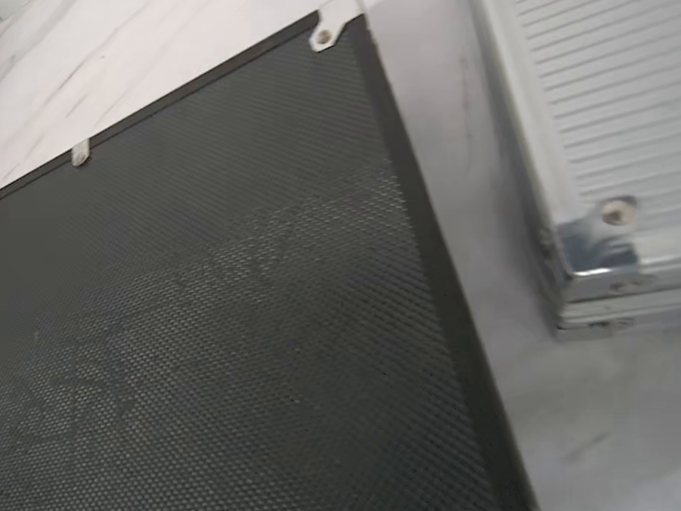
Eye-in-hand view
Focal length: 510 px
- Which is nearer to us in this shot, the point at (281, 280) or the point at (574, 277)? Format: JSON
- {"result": "point at (574, 277)"}
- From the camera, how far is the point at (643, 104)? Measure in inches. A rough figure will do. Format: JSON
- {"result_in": 7}
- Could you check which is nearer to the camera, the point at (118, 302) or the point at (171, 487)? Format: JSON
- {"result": "point at (171, 487)"}
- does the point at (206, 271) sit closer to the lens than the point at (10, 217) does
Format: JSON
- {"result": true}
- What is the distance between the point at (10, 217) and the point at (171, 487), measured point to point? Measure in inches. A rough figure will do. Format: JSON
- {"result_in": 7}
